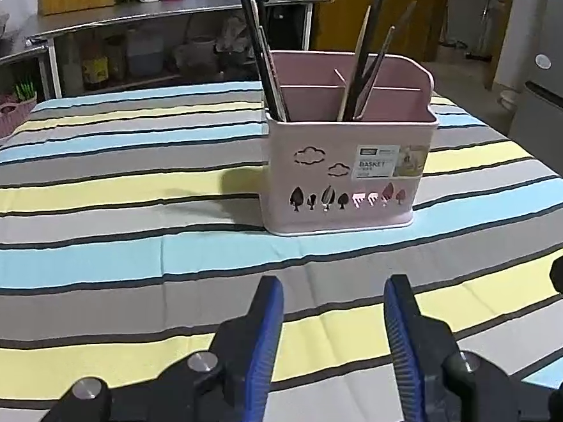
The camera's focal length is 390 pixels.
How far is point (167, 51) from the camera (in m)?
1.522
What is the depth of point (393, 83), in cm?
38.0
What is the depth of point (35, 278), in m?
0.252
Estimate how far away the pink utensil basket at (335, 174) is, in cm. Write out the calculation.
True size ≈ 13.9 cm
Edge pixels: (265, 141), (429, 149)
Size in pixels = √((429 - 265)² + (149 - 141)²) = 164 px
Depth = focal length × true size / size in pixels = 390 × 13.9 / 164 = 33.1 cm
